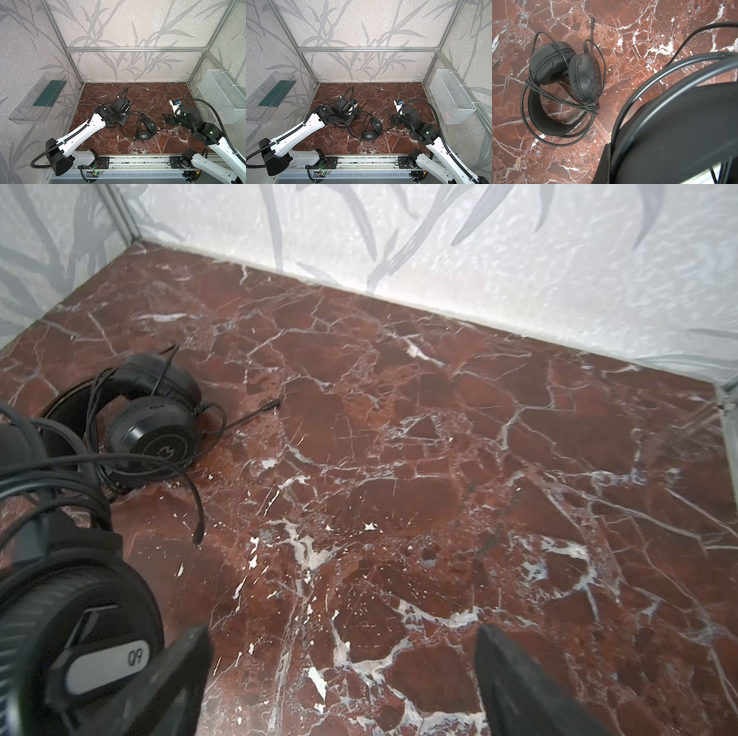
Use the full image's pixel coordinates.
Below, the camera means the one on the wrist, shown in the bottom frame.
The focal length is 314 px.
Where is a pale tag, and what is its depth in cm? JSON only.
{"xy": [97, 671], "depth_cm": 12.5}
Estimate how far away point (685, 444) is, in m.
0.424
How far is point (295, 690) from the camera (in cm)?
30.7
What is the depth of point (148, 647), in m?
0.147
